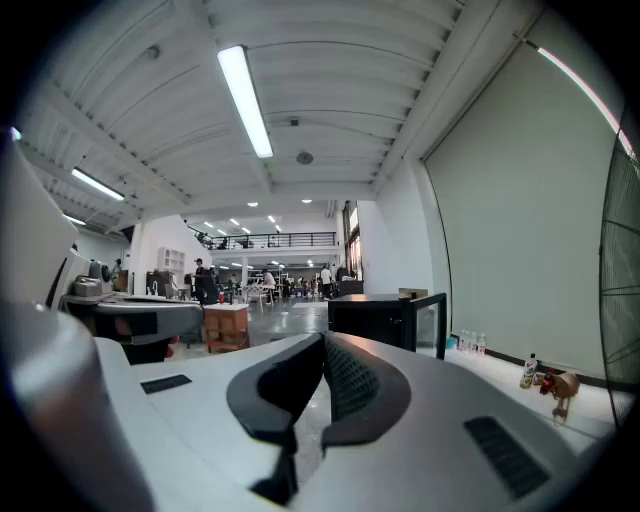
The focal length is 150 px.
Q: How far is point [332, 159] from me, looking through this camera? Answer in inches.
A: 85.8 inches
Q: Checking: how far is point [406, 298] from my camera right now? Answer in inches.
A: 23.8 inches
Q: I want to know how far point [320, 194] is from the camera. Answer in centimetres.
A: 273.8 centimetres
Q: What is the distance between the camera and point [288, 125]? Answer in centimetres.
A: 150.7 centimetres
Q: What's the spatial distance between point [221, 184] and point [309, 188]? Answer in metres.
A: 1.725 metres
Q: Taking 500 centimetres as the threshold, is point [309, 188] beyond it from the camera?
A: no
